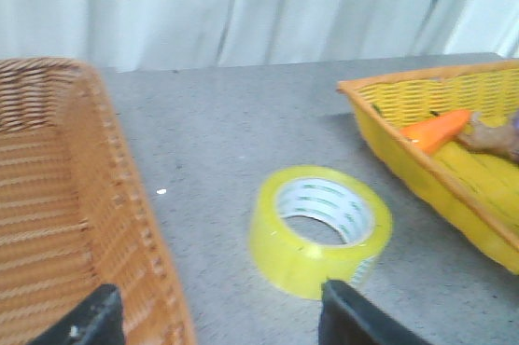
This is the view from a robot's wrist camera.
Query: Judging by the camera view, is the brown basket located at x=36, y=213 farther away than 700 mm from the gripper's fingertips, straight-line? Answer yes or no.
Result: No.
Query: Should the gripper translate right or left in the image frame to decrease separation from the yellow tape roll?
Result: Right.
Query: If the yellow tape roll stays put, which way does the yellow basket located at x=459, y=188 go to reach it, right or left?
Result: Left.
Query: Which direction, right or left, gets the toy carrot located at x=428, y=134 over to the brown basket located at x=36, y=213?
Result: Left.
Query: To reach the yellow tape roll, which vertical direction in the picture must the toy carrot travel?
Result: Down.
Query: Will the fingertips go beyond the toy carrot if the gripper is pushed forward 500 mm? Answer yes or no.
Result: Yes.
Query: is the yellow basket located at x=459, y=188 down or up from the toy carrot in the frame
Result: Down.
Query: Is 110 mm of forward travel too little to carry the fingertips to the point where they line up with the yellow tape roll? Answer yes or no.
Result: Yes.
